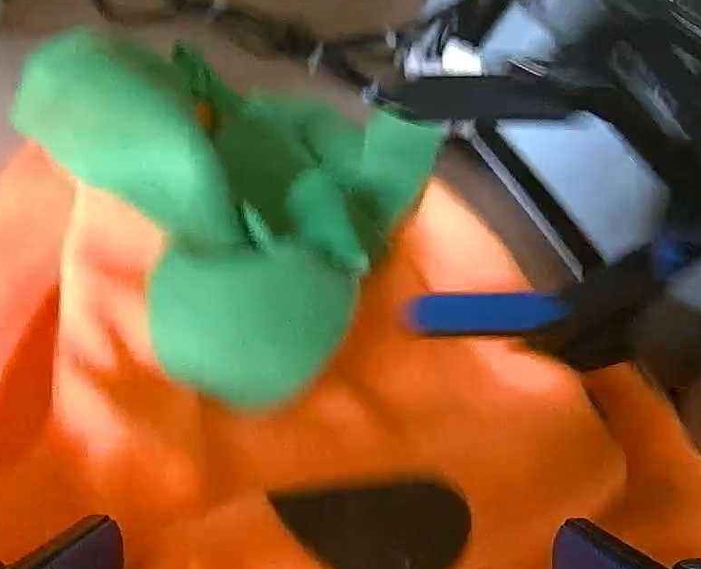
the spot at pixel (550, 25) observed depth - 45.4cm
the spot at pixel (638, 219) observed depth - 40.2cm
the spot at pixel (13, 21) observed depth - 32.9cm
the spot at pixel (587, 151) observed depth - 43.3cm
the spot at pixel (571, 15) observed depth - 44.1cm
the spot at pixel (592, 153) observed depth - 43.1cm
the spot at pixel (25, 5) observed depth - 34.6cm
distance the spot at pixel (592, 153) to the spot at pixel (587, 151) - 0.3cm
